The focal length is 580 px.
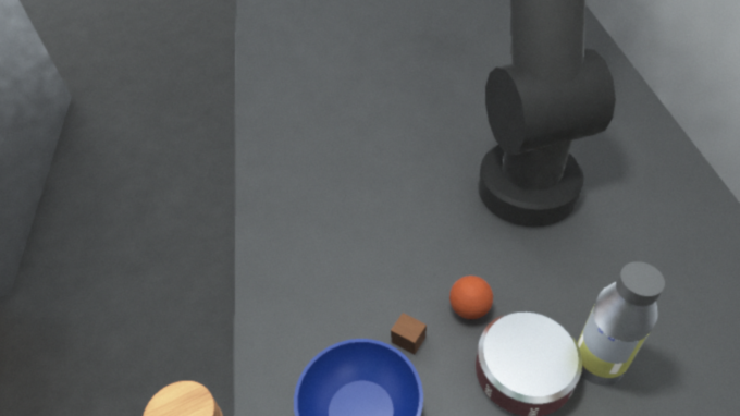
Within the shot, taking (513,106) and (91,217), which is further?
(91,217)

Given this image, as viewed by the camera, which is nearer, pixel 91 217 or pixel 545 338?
pixel 545 338

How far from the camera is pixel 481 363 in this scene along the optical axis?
46.7cm

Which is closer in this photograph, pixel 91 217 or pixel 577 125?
pixel 577 125

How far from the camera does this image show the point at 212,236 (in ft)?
4.744

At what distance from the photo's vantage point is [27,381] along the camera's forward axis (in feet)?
3.956

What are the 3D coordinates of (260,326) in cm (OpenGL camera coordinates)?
(-10.2, -11.1, -54.0)

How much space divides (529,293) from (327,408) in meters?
0.220

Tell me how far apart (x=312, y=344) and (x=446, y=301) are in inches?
5.22

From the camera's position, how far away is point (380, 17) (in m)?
0.900

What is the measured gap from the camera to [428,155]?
0.686m

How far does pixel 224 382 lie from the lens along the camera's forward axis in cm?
117.8

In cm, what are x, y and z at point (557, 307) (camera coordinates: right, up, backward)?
(17.7, -9.4, -53.5)

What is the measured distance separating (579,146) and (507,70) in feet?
0.711

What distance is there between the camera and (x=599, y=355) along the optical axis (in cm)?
45.2

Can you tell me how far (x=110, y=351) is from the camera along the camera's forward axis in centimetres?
124.3

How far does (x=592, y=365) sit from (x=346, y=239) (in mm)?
269
